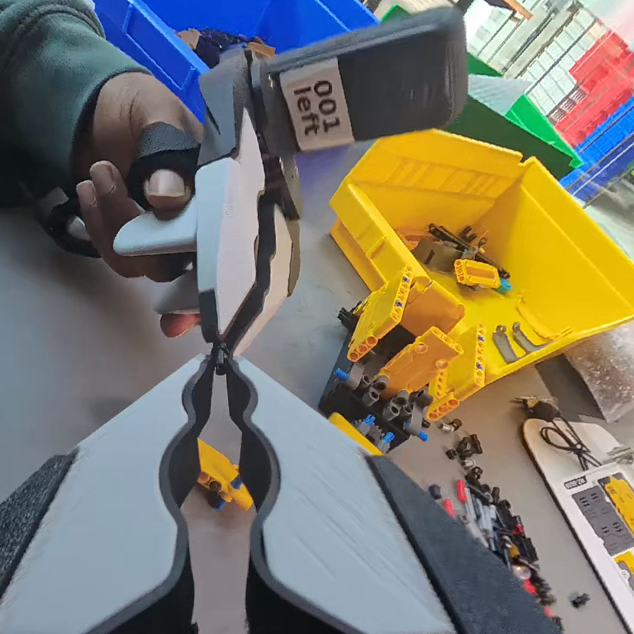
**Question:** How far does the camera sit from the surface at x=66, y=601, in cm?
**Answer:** ~5.6 centimeters

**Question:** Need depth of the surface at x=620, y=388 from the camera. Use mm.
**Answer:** ~594 millimeters

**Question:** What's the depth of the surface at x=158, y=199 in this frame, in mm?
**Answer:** ~191 millimeters

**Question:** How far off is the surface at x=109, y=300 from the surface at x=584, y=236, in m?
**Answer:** ~0.526 meters

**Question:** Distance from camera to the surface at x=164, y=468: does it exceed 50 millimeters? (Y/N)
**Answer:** Y

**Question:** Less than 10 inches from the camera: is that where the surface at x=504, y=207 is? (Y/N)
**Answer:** N

